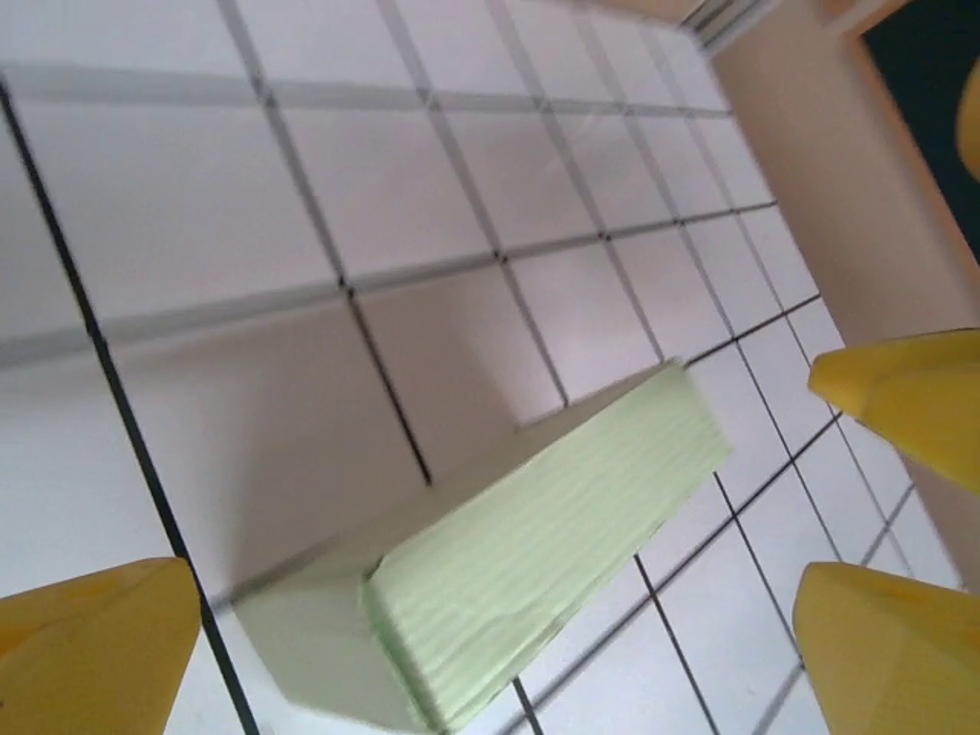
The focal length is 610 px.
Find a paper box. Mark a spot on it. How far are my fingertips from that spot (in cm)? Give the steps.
Where the fingertips would meet: pixel (496, 591), depth ~ 9.4 cm
Paper box: pixel (400, 631), depth ~ 13.2 cm
Ahead = object depth - fingertip depth = 13.2 - 9.4 = 3.8 cm
Right of the fingertips ~ -2.0 cm
Down from the fingertips ~ 2.3 cm
Straight-line distance = sqrt(ahead**2 + right**2 + down**2) = sqrt(3.8**2 + (-2.0)**2 + 2.3**2) = 4.9 cm
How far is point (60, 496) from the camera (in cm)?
18.6
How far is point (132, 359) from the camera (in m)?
0.210
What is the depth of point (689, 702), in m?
0.313
